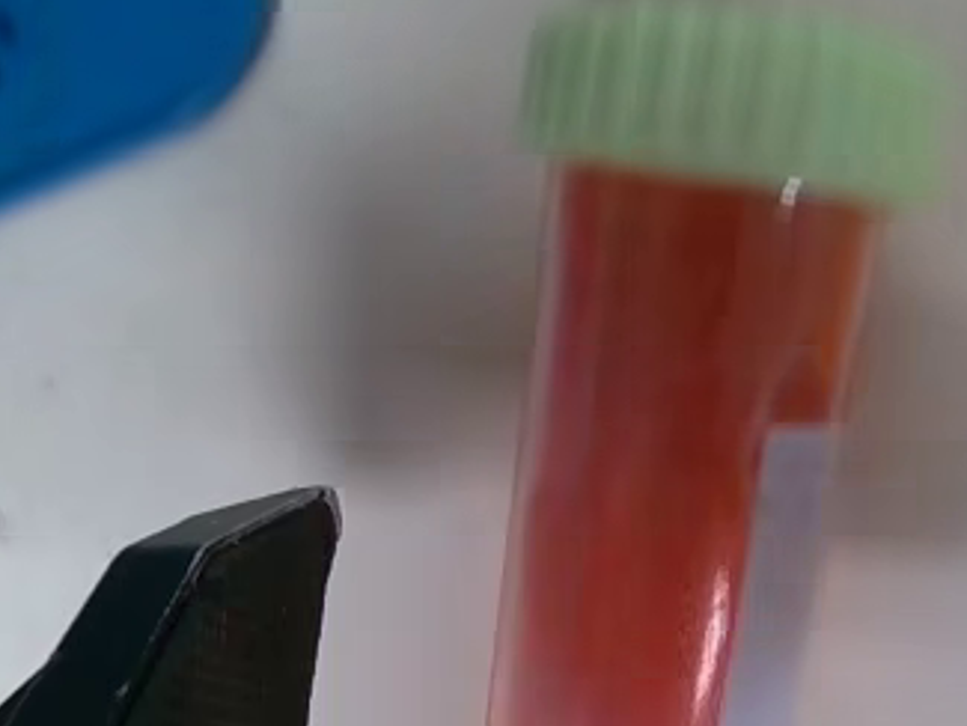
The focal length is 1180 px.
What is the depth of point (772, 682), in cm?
10.2
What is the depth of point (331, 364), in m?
0.121
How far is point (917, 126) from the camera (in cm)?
8.8
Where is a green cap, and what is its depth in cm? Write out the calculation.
Pixel: (653, 84)
Endpoints: (531, 66), (938, 123)
Apparent span = sqrt((938 - 531)^2 + (123 - 66)^2) = 411 px
Physical span ≈ 3.1 cm
Depth = focal length * physical span / apparent span = 1180 * 3.1 / 411 = 8.9 cm
